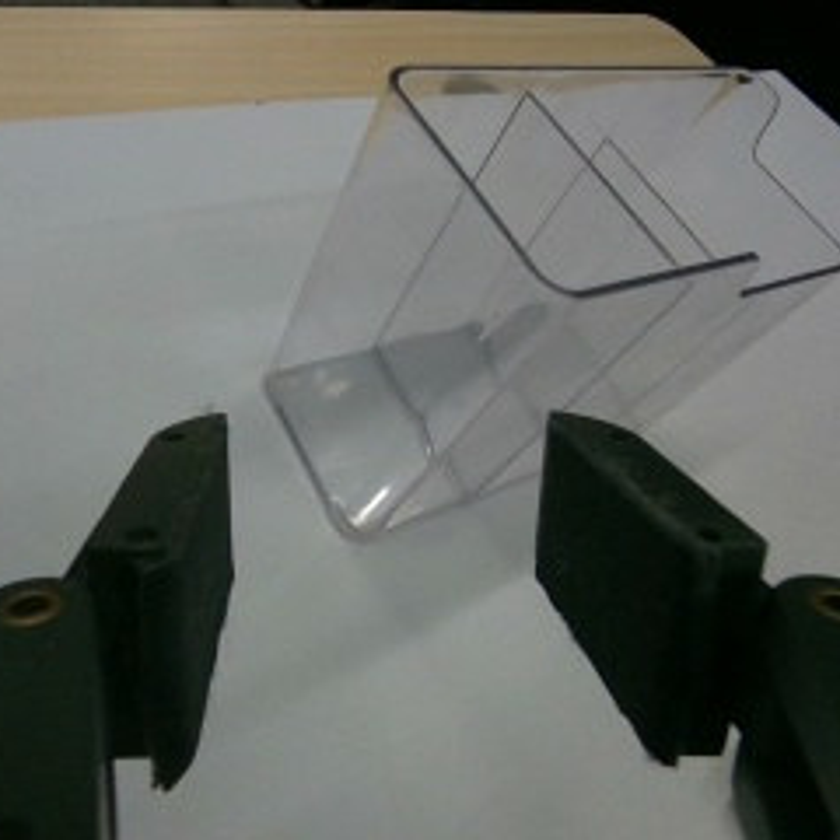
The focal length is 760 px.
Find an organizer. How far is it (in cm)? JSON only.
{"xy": [540, 302], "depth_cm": 13.7}
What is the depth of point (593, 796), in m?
0.19
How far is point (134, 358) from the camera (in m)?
0.22
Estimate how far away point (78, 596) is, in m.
0.07
